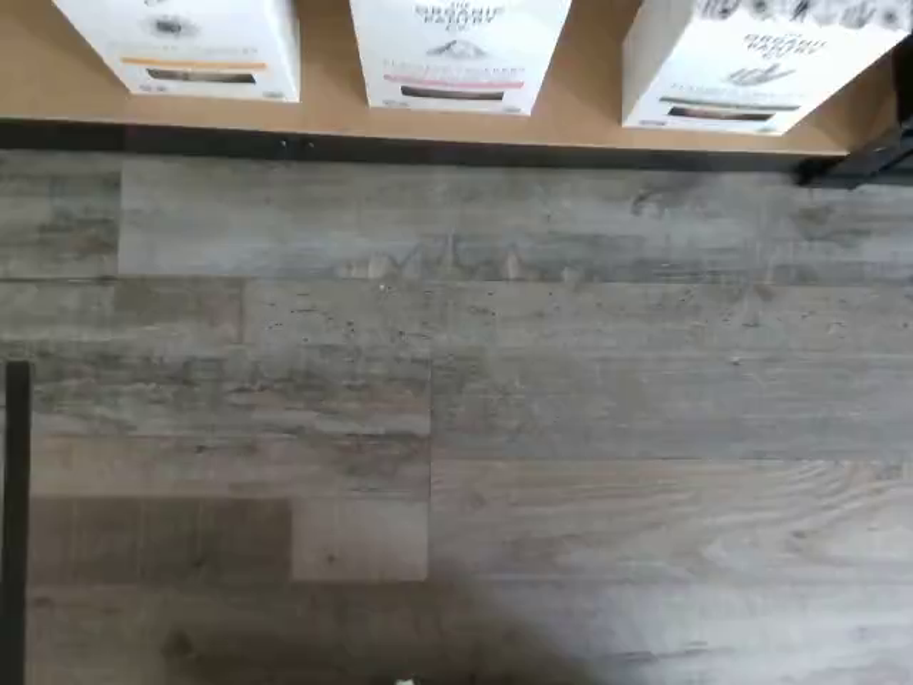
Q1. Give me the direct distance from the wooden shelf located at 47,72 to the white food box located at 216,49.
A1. 15.9 centimeters

